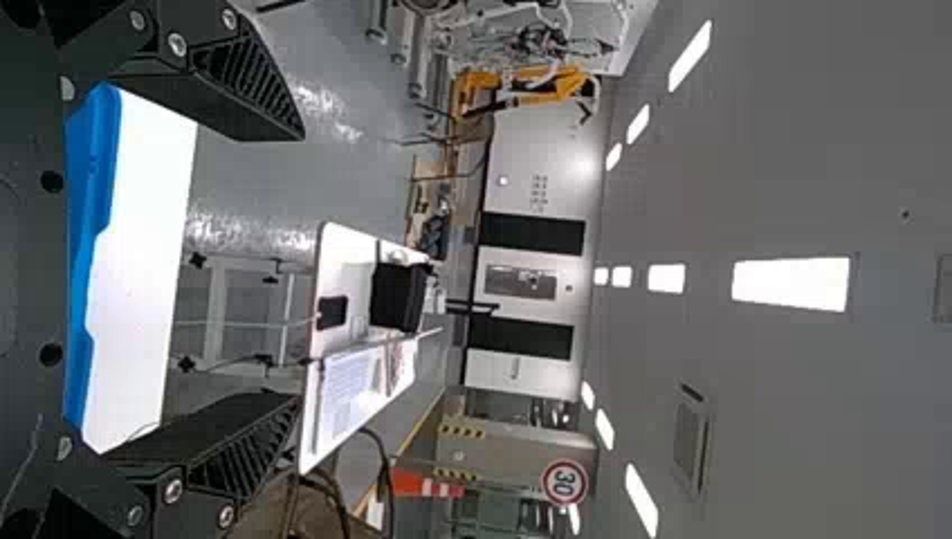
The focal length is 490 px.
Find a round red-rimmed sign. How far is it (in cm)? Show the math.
Location: (564, 477)
Edges: (542, 482), (587, 482)
Span in pixels = 587 - 542 = 45 px
Actual span ≈ 44.0 cm
Distance = focal length * actual span / span in pixels = 490 * 44.0 / 45 = 479.1 cm
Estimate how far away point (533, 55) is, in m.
4.010
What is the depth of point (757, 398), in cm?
299.1
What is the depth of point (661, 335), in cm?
501.5
